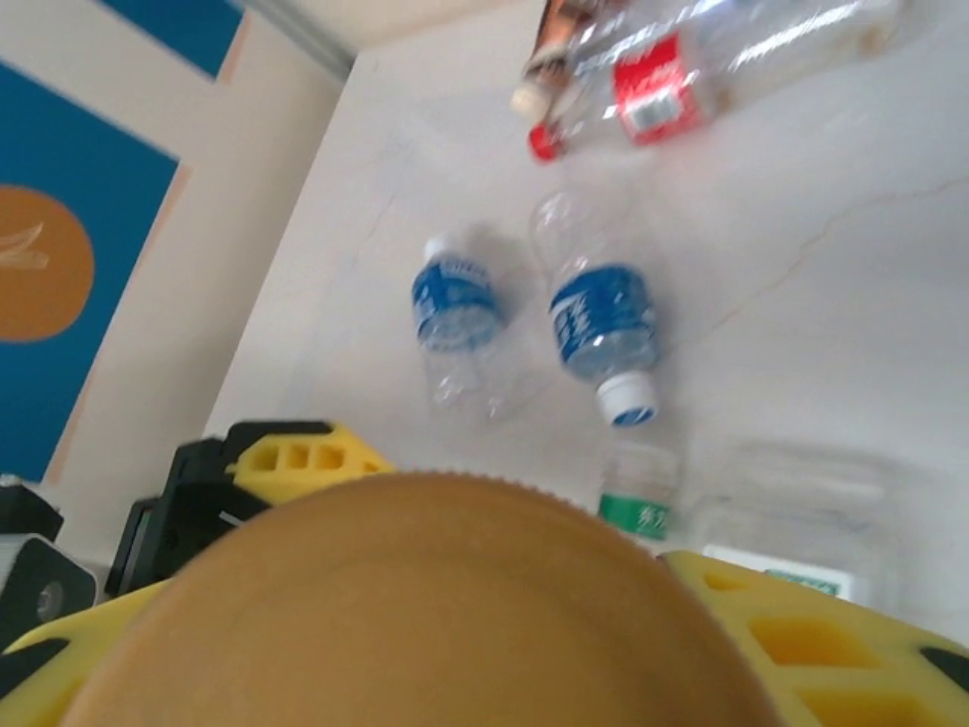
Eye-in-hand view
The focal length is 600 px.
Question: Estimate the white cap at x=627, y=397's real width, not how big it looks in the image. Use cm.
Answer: 3

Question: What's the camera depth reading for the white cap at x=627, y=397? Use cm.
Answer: 34

